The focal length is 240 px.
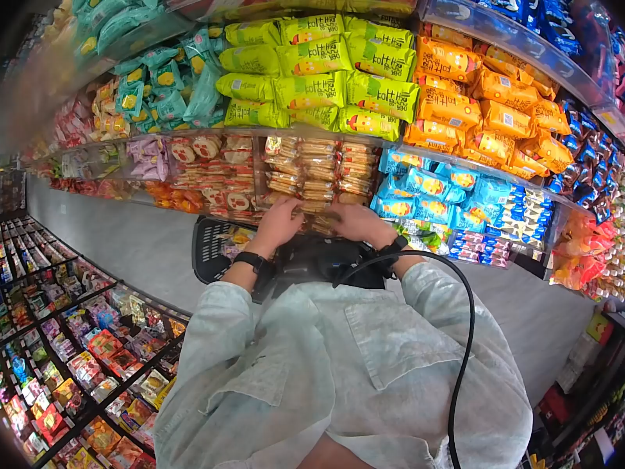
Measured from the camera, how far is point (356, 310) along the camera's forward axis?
32.5 cm

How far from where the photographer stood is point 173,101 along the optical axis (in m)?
0.34

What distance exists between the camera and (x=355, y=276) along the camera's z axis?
442 millimetres

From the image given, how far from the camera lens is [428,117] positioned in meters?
0.27

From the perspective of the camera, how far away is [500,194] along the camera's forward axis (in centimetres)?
39.0

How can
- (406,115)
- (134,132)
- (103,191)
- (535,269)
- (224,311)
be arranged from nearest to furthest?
(406,115)
(224,311)
(134,132)
(535,269)
(103,191)

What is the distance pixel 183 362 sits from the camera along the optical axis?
27.3 cm

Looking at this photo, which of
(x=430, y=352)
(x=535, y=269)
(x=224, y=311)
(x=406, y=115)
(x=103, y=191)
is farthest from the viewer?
(x=103, y=191)

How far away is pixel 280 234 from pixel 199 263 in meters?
0.91

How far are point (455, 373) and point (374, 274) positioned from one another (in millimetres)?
282

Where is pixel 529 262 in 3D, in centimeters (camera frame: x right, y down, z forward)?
(73.2, 9.5, 55.6)

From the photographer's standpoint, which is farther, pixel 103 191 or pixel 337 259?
pixel 103 191

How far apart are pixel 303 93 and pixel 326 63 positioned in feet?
0.18

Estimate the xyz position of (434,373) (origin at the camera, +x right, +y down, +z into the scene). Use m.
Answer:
(0.134, 0.154, 0.208)

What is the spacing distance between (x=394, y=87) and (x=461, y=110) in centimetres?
9.5

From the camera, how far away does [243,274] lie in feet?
1.40

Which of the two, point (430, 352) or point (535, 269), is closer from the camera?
point (430, 352)

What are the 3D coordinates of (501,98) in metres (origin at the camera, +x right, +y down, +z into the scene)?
(0.263, -0.191, 0.215)

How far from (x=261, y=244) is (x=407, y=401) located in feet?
1.25

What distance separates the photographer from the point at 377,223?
0.47 m

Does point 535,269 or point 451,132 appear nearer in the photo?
point 451,132

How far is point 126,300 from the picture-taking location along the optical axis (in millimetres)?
1678

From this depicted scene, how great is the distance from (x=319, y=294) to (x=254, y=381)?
0.604ft
